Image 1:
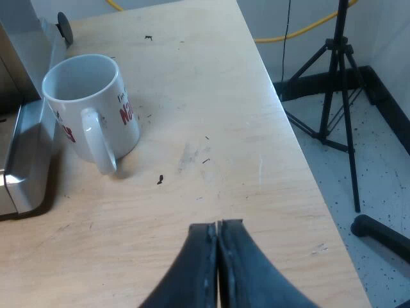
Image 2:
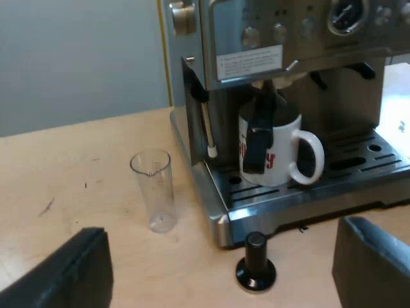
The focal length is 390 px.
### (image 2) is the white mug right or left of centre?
Right.

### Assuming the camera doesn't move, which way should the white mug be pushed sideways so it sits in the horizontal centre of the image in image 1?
Right.

